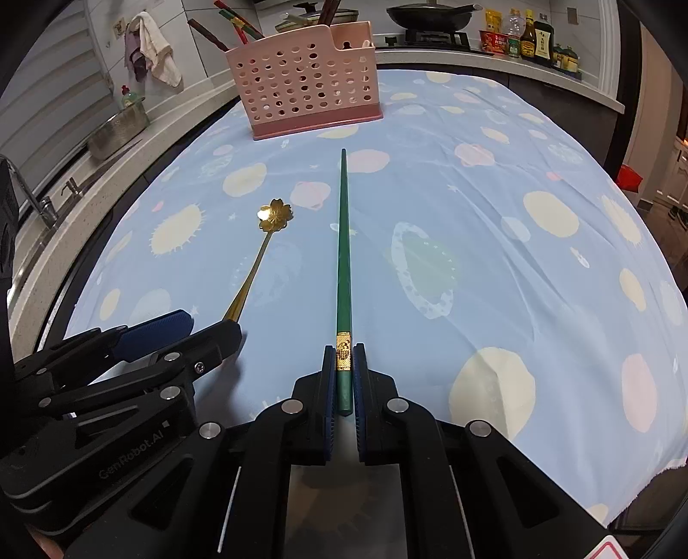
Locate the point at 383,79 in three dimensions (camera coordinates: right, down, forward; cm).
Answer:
(7.7, -43.0, 42.0)

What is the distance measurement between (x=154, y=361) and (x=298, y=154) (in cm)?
24.7

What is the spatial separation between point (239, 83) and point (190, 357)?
33.9cm

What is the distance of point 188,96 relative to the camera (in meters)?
0.611

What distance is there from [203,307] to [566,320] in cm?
22.4

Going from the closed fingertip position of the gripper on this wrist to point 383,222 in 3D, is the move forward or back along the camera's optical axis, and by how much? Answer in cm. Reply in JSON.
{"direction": "forward", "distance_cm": 4.7}

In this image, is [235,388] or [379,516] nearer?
[379,516]

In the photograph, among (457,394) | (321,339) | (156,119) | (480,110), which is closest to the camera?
(457,394)

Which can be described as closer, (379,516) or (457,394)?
(379,516)

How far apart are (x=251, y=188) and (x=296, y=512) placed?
252 mm

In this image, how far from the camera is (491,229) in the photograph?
0.517ft

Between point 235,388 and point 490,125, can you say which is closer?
point 235,388

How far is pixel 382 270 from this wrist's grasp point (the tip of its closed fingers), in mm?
56

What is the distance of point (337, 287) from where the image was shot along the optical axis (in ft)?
0.494

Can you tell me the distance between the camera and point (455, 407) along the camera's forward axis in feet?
0.336

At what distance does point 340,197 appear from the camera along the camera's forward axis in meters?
0.198

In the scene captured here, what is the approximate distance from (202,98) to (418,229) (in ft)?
2.450

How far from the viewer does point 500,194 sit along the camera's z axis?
0.177 m

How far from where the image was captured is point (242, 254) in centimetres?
18.1

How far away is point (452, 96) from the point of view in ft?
1.079

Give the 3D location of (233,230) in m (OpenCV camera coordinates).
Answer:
(-0.091, -0.048, 0.199)

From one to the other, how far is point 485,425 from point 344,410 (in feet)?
0.203

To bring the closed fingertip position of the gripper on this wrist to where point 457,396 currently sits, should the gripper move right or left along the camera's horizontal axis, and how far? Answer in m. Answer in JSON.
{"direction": "right", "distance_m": 0.049}

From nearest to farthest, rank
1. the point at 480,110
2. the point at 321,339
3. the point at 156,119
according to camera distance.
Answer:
the point at 321,339 → the point at 480,110 → the point at 156,119

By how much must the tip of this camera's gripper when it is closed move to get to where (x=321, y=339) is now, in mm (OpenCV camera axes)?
(-13, -11, 4)

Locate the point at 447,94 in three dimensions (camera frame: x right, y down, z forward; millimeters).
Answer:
(171, -328, 337)

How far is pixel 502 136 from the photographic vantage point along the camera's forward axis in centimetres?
23.8
